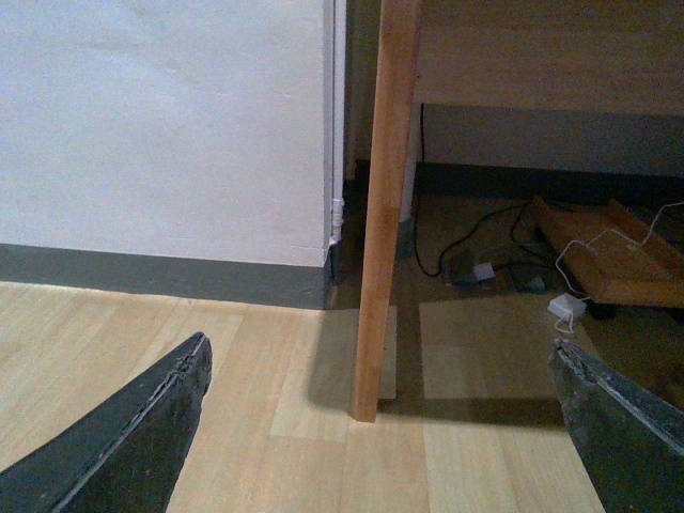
Prompt: Work out how far the white wall near (161, 128) is from the camera's viewpoint. No need to be exact. Don't use digits.
Response: Seventy-two centimetres

Prompt: Find how much deeper the point at (257, 141) is than the point at (543, 497) in this image. No need to be exact. Don't use digits.
Response: Fourteen centimetres

Prompt: For the log: distance between the point at (628, 271) and the white wall near (161, 128)? No need to be exact. Don't use digits.
Response: Ninety-nine centimetres

Prompt: Which of the two, the point at (301, 22) or the point at (628, 271), is further from the camera?
Response: The point at (628, 271)

Prompt: Which object, the point at (141, 145) or the point at (43, 286), has more distance to the camera?
Response: The point at (43, 286)

Prompt: The point at (584, 251) is less than 53 centimetres from camera, true? Return a boolean.
Response: False

